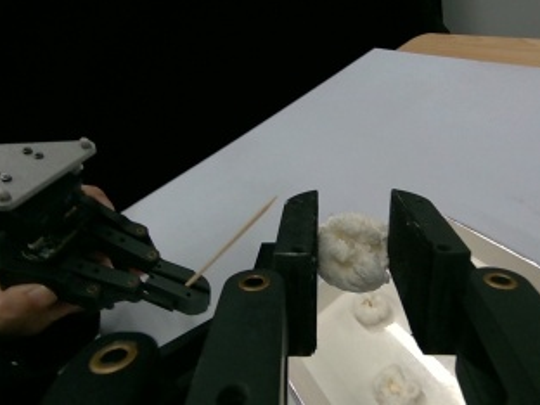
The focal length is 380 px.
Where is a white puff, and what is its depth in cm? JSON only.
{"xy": [352, 234], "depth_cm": 9.0}
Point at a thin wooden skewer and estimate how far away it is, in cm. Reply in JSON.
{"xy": [225, 246], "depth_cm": 34.5}
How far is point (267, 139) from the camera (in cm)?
50.8
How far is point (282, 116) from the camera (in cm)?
54.5
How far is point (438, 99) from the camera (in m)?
0.42
